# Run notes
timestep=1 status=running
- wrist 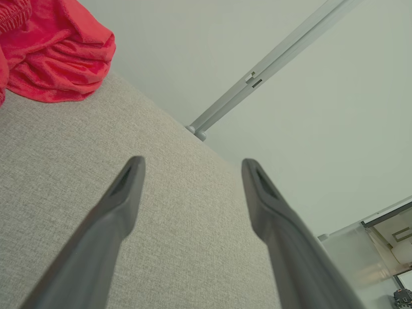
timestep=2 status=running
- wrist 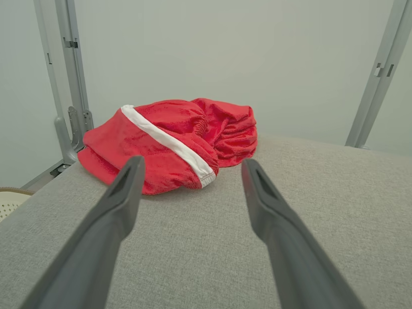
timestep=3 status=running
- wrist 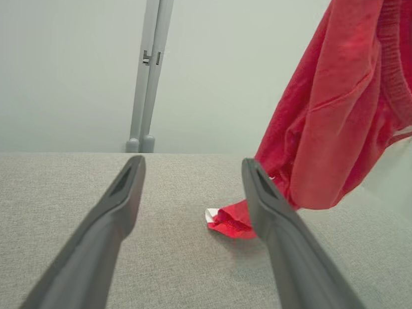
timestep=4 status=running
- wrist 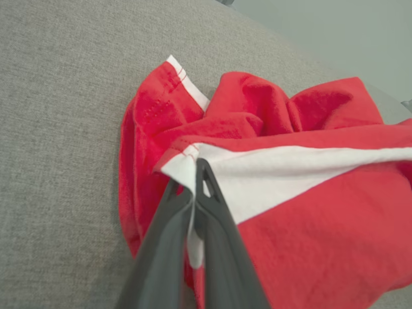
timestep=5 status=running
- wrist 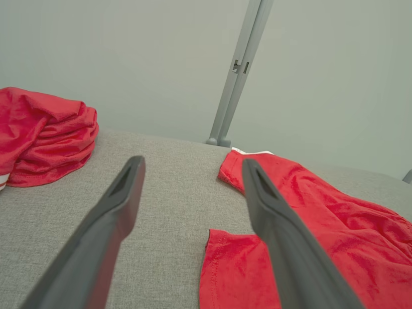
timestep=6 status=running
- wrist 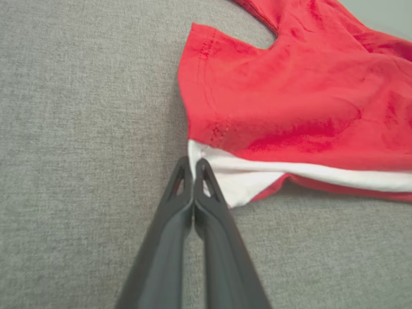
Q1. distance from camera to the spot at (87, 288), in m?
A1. The spot at (87, 288) sits about 0.088 m away.

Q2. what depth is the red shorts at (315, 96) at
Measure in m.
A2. Roughly 0.174 m from the viewpoint.

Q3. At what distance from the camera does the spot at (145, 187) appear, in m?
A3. The camera is 0.113 m from the spot at (145, 187).

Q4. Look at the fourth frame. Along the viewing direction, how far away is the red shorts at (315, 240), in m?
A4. It's about 0.128 m away.

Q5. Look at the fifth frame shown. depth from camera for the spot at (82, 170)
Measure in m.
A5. Depth: 0.298 m.

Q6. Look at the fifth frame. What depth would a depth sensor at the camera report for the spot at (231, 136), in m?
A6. 0.839 m, roughly.

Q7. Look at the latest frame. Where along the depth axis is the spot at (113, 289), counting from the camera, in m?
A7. Close to 0.092 m.

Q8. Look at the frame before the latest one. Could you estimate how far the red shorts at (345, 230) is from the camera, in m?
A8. It's roughly 0.300 m from the lens.

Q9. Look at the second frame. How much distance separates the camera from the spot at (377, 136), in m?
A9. I'd say 0.782 m.

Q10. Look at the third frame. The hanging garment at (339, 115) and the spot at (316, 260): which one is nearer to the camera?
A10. The spot at (316, 260) is closer.

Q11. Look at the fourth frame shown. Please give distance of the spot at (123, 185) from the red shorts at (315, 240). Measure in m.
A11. I'd say 0.102 m.

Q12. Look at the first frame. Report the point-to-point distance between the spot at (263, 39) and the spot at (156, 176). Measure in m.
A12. roughly 0.526 m

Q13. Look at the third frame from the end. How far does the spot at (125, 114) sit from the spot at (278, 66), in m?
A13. It comes to 0.205 m.

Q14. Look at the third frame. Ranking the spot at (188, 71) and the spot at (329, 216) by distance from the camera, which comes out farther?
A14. The spot at (188, 71) lies farther out.

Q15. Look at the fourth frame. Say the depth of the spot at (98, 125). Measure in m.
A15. Estimated at 0.130 m.

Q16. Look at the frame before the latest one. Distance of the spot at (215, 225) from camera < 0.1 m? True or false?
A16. False

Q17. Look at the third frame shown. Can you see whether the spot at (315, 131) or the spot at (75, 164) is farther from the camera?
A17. The spot at (75, 164).

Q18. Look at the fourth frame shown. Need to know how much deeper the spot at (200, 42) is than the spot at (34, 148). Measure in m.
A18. Close to 0.112 m.

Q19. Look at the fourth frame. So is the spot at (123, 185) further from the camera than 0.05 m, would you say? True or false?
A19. True

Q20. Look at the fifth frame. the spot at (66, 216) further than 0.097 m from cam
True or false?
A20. True

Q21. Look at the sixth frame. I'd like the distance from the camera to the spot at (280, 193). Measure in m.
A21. Around 0.141 m.

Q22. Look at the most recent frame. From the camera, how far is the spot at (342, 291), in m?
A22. Close to 0.132 m.

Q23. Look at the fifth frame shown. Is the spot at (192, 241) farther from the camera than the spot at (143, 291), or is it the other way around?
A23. Probably the spot at (192, 241).

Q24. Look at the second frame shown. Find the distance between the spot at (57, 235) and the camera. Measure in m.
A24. I'd say 0.253 m.

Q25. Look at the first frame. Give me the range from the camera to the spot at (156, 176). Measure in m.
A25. 0.292 m, roughly.

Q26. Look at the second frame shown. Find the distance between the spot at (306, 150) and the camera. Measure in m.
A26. It's 0.451 m away.

